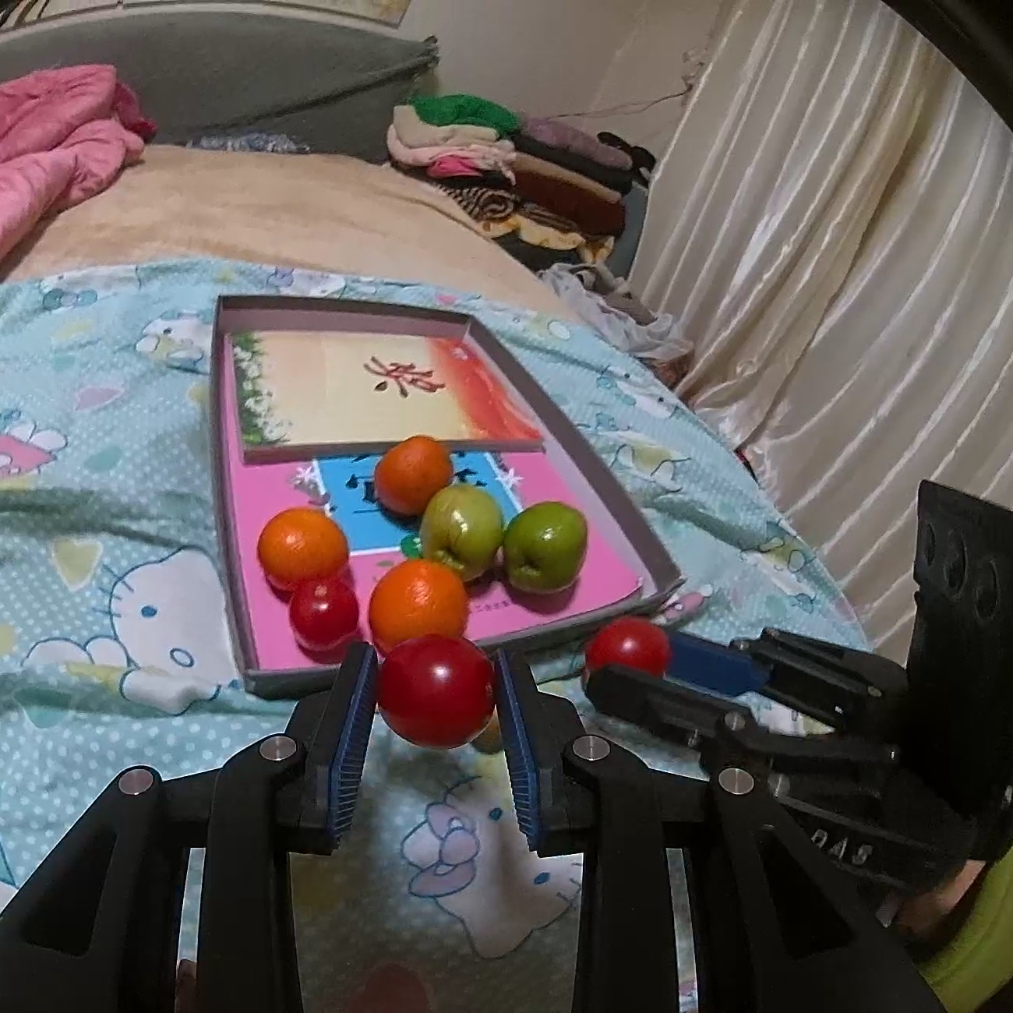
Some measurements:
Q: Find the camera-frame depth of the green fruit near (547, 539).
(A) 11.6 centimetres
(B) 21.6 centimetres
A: B
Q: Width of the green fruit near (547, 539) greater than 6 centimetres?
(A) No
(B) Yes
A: A
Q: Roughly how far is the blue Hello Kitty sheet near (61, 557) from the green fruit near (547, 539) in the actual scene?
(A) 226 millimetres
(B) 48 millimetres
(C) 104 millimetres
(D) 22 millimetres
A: A
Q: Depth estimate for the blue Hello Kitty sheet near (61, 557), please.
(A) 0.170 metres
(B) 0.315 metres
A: A
